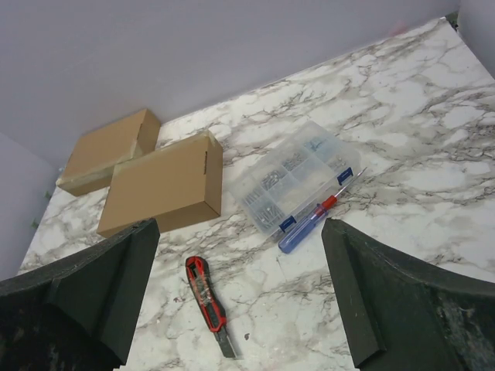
Query: Determine the length of the box at x=171, y=185.
A. 56.3 cm
B. 27.0 cm
Result: B
Query: Depth of the box at x=171, y=185 from the viewer?
A. 32.1 cm
B. 59.8 cm
Result: B
Query: Between the blue screwdriver at x=303, y=228 and the box at x=171, y=185, how far is it?
A. 44.8 cm
B. 17.1 cm
C. 27.7 cm
Result: C
Query: Tell me how far into the scene the blue screwdriver sits, measured from the camera.
A. 47.7 cm
B. 26.8 cm
Result: A
